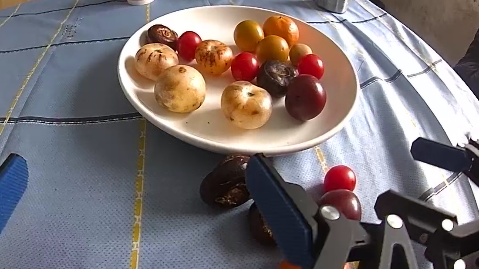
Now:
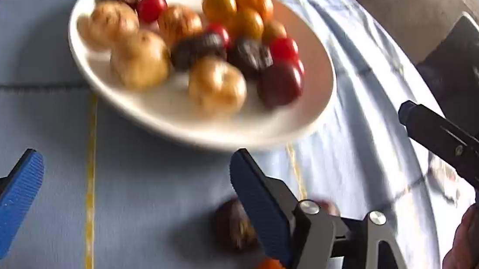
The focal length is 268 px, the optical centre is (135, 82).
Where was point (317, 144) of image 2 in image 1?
[348, 147]
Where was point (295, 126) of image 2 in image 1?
[320, 132]
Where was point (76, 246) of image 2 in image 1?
[124, 244]
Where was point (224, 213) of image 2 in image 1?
[255, 210]
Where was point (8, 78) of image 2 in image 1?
[68, 113]
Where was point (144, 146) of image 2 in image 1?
[186, 160]
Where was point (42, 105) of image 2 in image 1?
[98, 132]
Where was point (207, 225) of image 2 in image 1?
[243, 224]
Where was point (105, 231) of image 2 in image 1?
[150, 231]
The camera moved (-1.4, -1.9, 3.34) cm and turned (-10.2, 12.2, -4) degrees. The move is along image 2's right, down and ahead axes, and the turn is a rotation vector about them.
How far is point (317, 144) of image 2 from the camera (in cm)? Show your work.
Same point in image 1: (348, 147)
Lens distortion: too large to triangulate
Depth by eye ~ 19.3 cm
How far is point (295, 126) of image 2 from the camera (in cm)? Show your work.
Same point in image 1: (320, 132)
Lens distortion: too large to triangulate
Depth by eye ~ 17.7 cm
